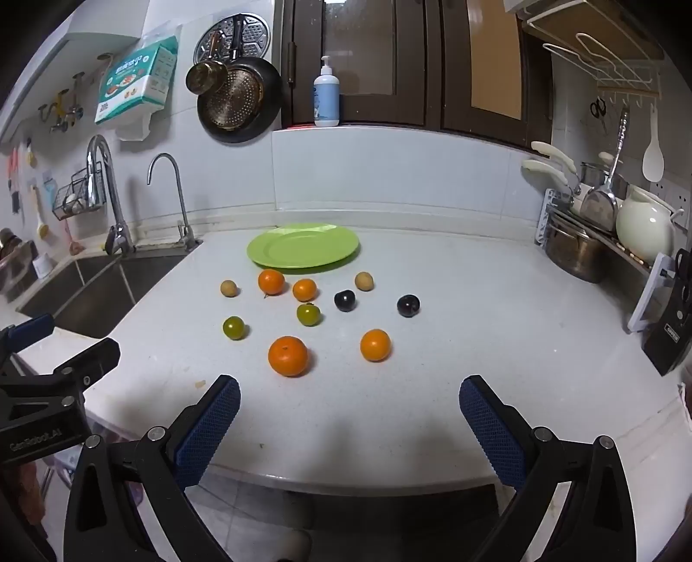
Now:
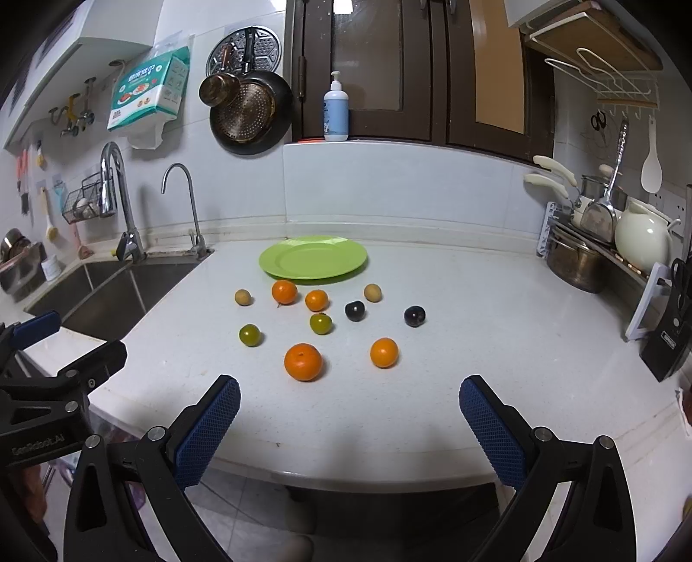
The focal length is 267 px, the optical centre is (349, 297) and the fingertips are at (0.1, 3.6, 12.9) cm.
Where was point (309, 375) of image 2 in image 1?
[295, 369]
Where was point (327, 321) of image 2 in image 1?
[315, 312]
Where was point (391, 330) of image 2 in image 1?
[383, 320]
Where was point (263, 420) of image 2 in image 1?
[247, 419]
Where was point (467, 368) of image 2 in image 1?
[466, 361]
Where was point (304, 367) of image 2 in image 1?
[289, 361]
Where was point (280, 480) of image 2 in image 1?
[267, 483]
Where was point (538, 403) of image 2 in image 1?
[538, 396]
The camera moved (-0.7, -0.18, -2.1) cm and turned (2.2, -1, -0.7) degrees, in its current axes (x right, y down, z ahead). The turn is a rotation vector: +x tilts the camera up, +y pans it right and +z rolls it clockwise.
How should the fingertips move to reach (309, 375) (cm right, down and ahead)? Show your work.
Same point in image 1: (295, 369)
Lens distortion: too large to triangulate
Depth ≈ 26.3 cm
Right of the camera ≈ -4.1 cm
Down from the camera ≈ 8.0 cm
Offset = (right, down, depth) - fingertips = (-4.1, 8.0, 26.3) - (0.1, 3.6, 12.9) = (-4.2, 4.4, 13.4) cm
Between the fingers? no
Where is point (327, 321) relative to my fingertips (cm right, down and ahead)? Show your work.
Same point in image 1: (315, 312)
Lens distortion: small
Corrected for the turn = (315, 312) rotated by (-2.2, 1, 0.7) degrees = (319, 322)
Disparity in x = 319 - 327 = -8 px, too small to triangulate
Depth ≈ 33.7 cm
Right of the camera = (x - centre x) × depth / focal length = (327 - 349) × 33.7 / 267 = -2.8 cm
Down from the camera = (y - centre y) × depth / focal length = (321 - 297) × 33.7 / 267 = 3.0 cm
Offset = (right, down, depth) - fingertips = (-2.8, 3.0, 33.7) - (0.1, 3.6, 12.9) = (-2.9, -0.6, 20.8) cm
Between the fingers? no
